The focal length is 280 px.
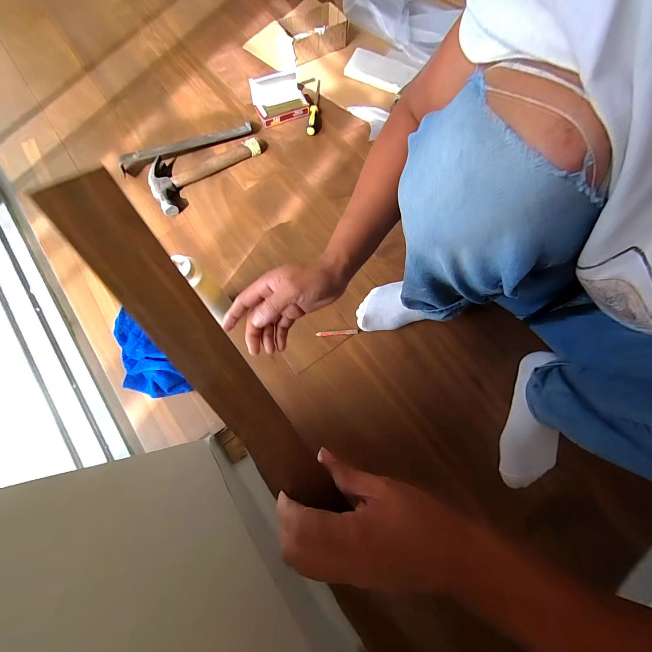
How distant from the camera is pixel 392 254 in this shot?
63.8cm

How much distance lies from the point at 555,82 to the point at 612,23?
1.11 inches

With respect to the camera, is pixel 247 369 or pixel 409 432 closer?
pixel 247 369

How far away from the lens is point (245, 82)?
773 mm

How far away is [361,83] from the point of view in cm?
77.5

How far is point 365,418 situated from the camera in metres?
0.562

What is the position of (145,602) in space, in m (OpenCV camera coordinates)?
(-0.309, 0.473, 0.480)

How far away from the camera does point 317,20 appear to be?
2.606 ft

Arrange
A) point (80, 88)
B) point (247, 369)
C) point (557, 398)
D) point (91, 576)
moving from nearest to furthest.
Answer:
point (247, 369) → point (557, 398) → point (91, 576) → point (80, 88)

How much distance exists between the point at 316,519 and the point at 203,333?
0.153 metres

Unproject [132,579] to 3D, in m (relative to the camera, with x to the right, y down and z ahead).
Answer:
(-0.348, 0.455, 0.503)

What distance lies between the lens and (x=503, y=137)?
0.513 feet

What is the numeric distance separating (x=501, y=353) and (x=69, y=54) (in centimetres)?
134.9

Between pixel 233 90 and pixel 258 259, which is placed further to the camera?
pixel 233 90

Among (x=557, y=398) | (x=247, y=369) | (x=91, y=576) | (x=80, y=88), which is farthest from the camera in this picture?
(x=80, y=88)

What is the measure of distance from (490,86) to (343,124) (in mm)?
710

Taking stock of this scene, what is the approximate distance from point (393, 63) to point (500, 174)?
892 millimetres

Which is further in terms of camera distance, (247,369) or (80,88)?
(80,88)

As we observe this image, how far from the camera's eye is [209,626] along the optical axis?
0.461 metres

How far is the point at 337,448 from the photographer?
53.4cm

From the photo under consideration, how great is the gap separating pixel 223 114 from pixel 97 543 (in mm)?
1016

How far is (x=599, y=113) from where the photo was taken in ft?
0.449

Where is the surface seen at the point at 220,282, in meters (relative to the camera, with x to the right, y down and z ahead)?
(-0.233, -0.095, 0.619)
